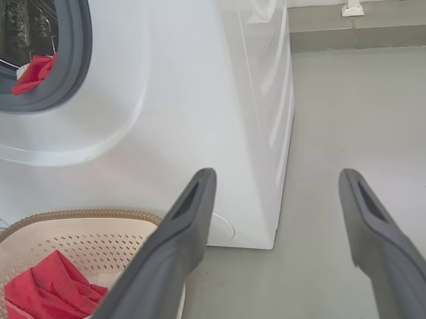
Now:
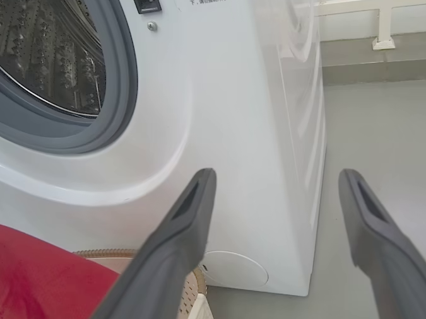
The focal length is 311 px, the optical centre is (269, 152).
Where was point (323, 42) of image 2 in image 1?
[292, 8]
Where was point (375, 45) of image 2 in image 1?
[344, 11]
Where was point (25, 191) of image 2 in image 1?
out of view
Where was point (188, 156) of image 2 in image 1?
[147, 113]
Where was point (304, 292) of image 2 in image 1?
[269, 245]
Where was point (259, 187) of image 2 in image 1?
[221, 142]
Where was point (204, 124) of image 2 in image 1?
[162, 76]
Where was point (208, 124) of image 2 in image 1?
[166, 76]
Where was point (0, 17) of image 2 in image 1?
out of view
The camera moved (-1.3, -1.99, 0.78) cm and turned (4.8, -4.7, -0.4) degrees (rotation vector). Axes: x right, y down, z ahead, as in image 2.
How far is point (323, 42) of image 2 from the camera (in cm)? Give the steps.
Match in image 1: (292, 8)
Lens distortion: small
Corrected for the turn = (292, 8) rotated by (-4.8, 4.7, 0.4) degrees = (318, 38)
Disparity in x = 318 - 323 = -5 px, too small to triangulate
Estimated depth: about 108.9 cm
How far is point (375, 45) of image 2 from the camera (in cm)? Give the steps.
Match in image 1: (344, 11)
Lens distortion: small
Corrected for the turn = (344, 11) rotated by (-4.8, 4.7, 0.4) degrees = (369, 39)
Disparity in x = 369 - 375 = -6 px, too small to triangulate
Estimated depth: about 98.8 cm
